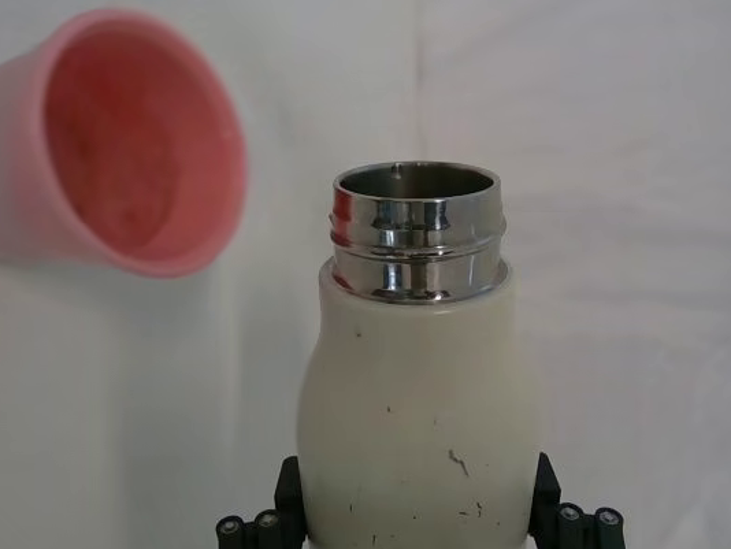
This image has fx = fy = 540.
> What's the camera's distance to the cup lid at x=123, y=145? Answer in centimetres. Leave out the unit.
18.5
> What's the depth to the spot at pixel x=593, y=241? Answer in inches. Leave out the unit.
17.3
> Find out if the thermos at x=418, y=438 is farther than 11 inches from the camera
Nope
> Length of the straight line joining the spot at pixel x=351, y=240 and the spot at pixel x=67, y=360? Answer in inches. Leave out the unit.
5.7
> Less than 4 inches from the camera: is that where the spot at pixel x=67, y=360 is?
Nope
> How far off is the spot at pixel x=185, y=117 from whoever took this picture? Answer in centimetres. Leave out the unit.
17.3
